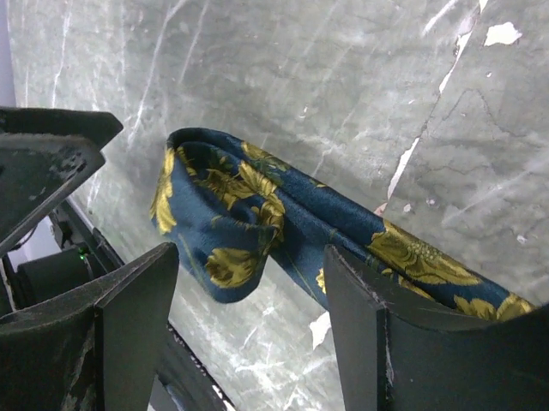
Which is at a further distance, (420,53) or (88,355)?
(420,53)

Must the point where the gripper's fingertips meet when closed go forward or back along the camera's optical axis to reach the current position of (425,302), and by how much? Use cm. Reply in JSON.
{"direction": "back", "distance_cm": 6.3}

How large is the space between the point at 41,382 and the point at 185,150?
0.129m

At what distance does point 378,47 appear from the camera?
0.132 metres

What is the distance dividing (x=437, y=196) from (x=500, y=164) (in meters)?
0.022

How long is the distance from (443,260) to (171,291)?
0.097 meters

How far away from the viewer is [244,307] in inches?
8.75

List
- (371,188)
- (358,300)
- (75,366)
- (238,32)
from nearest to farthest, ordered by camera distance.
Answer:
(75,366) → (358,300) → (371,188) → (238,32)

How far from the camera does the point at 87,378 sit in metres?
0.073

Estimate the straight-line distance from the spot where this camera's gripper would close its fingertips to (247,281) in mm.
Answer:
13

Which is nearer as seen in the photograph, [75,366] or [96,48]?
[75,366]

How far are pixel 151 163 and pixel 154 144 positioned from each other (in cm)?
1.7

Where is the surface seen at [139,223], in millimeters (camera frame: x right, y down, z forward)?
(-110, 14, 299)

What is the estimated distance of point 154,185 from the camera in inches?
10.46

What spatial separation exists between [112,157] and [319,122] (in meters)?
0.214

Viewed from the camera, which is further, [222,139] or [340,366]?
[222,139]

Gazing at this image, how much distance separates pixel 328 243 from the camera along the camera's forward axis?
0.502 ft

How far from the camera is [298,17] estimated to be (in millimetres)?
151

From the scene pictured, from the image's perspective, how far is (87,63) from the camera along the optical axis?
0.299 m

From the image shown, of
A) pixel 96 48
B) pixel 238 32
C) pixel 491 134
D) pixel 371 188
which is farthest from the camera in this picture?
pixel 96 48

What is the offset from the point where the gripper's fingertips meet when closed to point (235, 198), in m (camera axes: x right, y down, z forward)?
(-0.009, -0.021, 0.027)

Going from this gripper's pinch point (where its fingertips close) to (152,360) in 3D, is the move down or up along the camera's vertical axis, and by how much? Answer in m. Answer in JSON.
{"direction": "down", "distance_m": 0.031}

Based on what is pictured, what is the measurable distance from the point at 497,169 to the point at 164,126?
0.192 meters

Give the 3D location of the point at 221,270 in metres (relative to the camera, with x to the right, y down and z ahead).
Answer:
(-0.021, 0.025, 0.145)

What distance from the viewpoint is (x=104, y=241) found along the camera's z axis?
0.359 metres

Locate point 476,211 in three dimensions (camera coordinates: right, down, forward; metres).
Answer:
(0.065, 0.002, 0.122)

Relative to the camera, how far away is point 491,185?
0.117 m
